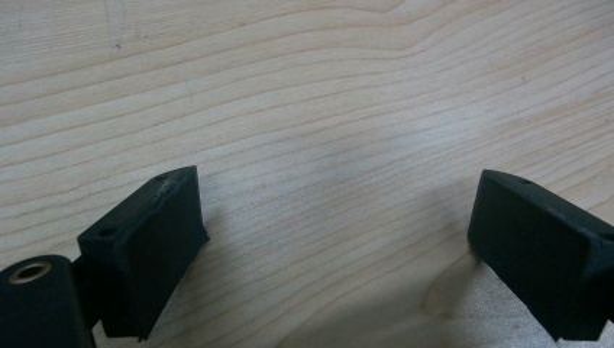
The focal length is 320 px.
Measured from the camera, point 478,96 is 12.5cm away.
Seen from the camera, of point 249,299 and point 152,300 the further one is point 249,299.
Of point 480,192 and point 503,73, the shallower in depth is point 480,192.
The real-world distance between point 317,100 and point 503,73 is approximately 7.9cm.
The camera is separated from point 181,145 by 11.5cm.
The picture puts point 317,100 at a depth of 12.4cm.
